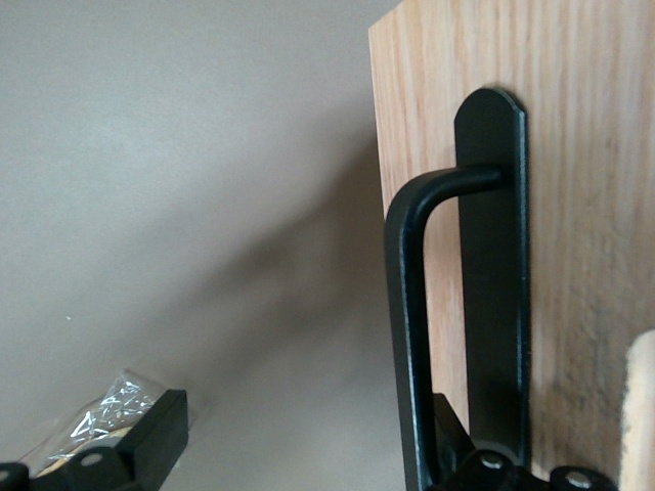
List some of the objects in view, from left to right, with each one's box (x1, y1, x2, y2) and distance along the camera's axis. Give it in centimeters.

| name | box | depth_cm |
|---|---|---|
| clear plastic bag | [20, 370, 165, 477] | 32.1 |
| wooden board | [369, 0, 655, 479] | 8.7 |
| black door handle | [385, 89, 616, 491] | 10.9 |

